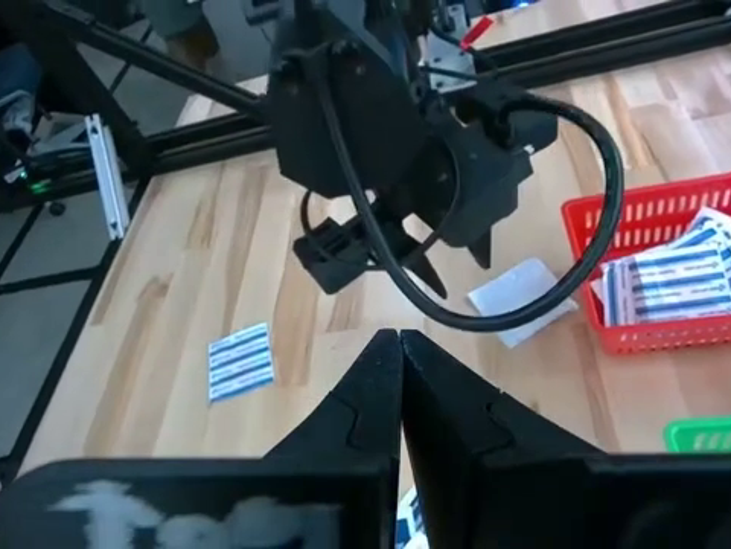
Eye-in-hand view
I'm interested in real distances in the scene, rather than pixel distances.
est. distance the spot at (66,401) to the spot at (276,127) - 415 millimeters
nearest to cam (the spot at (66,401)|the spot at (63,153)) - the spot at (66,401)
distance camera to the spot at (276,127) - 204 millimeters
